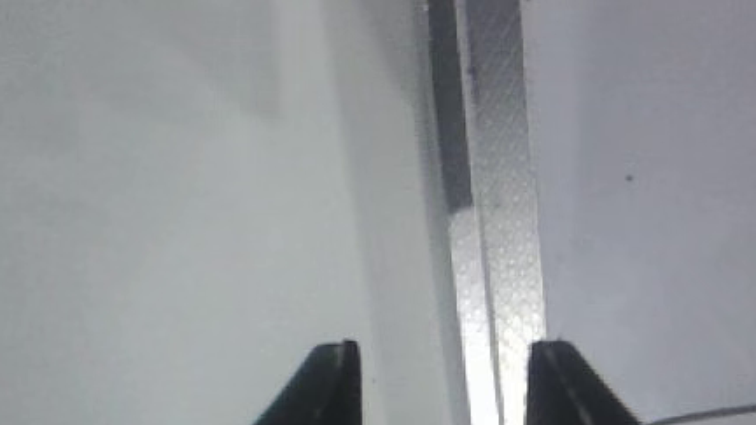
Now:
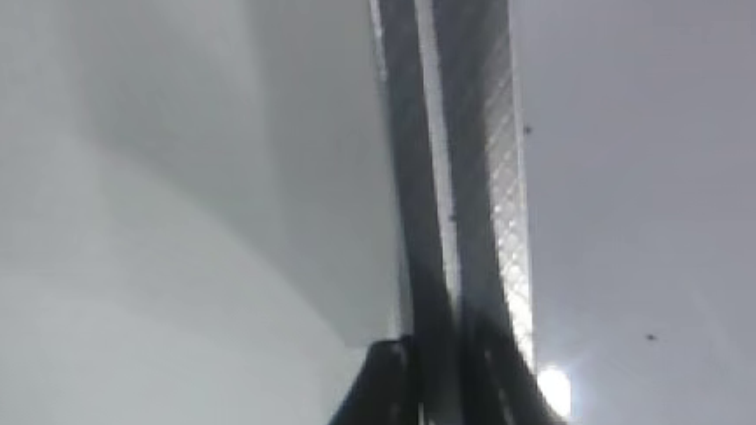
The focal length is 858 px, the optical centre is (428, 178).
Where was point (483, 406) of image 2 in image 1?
on the gripper
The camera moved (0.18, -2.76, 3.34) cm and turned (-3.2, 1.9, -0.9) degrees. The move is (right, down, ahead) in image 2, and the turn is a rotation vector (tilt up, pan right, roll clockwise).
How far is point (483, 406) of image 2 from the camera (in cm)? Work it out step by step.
In image 1: it moves with the camera, so can't triangulate
Depth ≈ 10.0 cm
